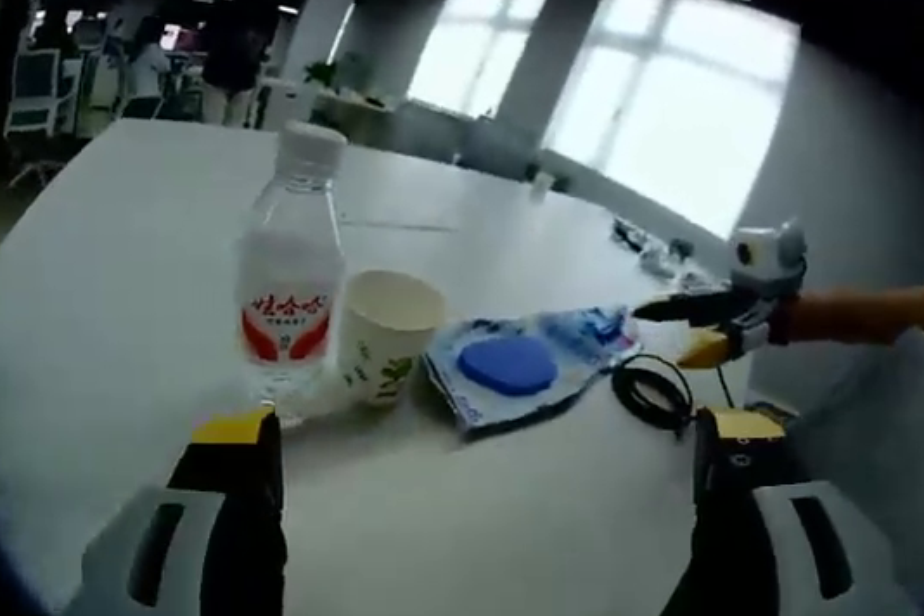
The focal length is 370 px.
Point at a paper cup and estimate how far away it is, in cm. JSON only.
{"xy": [393, 312], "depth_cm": 26.4}
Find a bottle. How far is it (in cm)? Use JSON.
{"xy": [293, 260], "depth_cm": 14.8}
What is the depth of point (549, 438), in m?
0.275
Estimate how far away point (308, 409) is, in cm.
21.5
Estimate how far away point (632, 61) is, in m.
2.374
